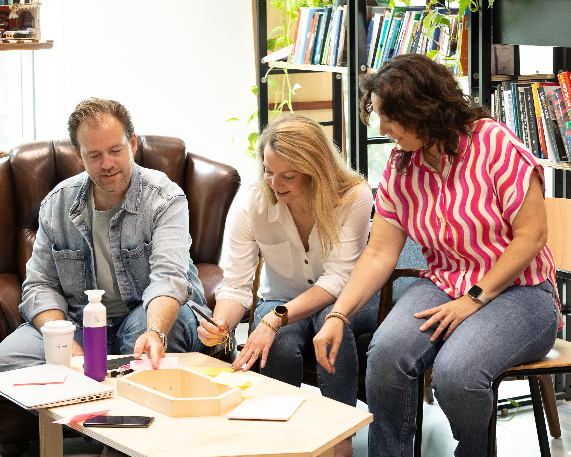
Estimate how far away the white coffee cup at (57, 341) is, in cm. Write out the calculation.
Opposite edges: (67, 320), (68, 367)
Real size ≈ 12.3 cm
Size in the image = √((68 − 67)² + (367 − 320)²) = 47 px
Focal length ≈ 1430 px
Depth = focal length × real size / size in the image = 1430 × 12.3 / 47 = 374.2 cm
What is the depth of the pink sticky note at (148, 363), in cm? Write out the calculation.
Opposite edges: (129, 364), (178, 362)
Real size ≈ 13.0 cm
Size in the image = √((178 − 129)² + (364 − 362)²) = 49 px
Depth = focal length × real size / size in the image = 1430 × 13.0 / 49 = 379.4 cm
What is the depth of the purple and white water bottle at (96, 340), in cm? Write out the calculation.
Opposite edges: (96, 289), (95, 380)
Real size ≈ 23.6 cm
Size in the image = √((96 − 95)² + (380 − 289)²) = 91 px
Depth = focal length × real size / size in the image = 1430 × 23.6 / 91 = 370.9 cm
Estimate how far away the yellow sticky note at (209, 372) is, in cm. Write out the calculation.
Opposite edges: (189, 368), (234, 370)
Real size ≈ 12.0 cm
Size in the image = √((234 − 189)² + (370 − 368)²) = 45 px
Depth = focal length × real size / size in the image = 1430 × 12.0 / 45 = 381.3 cm
